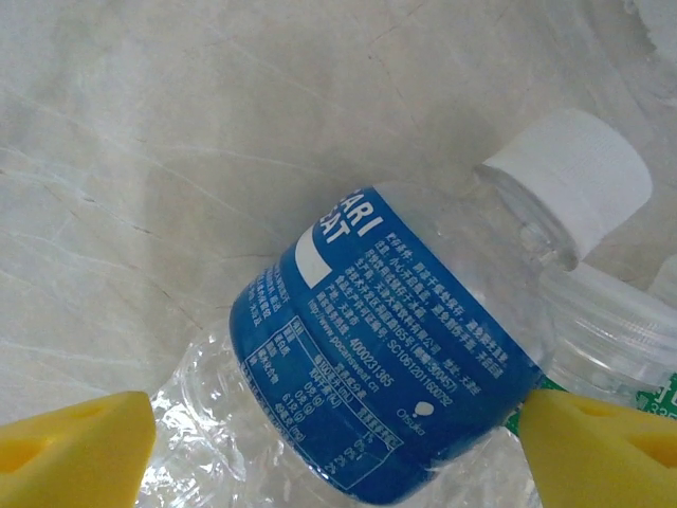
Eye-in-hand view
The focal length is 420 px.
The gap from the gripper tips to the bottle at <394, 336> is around 1 in.
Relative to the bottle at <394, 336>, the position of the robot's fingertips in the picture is lower.
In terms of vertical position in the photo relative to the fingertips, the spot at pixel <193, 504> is further down.
